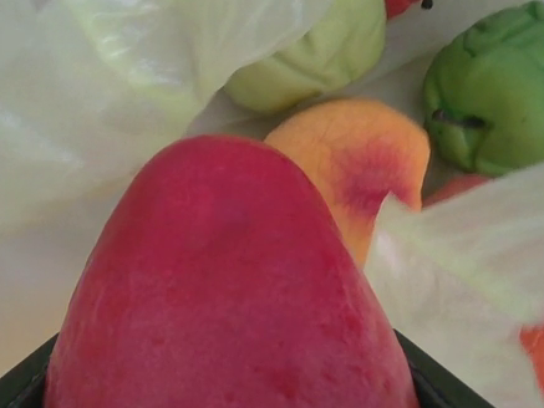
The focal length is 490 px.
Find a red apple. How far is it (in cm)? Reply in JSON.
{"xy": [230, 326], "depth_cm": 7.0}
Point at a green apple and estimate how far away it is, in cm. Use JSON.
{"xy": [523, 82], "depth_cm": 18.0}
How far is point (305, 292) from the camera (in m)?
0.074
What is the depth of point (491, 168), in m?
0.206
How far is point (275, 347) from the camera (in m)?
0.069
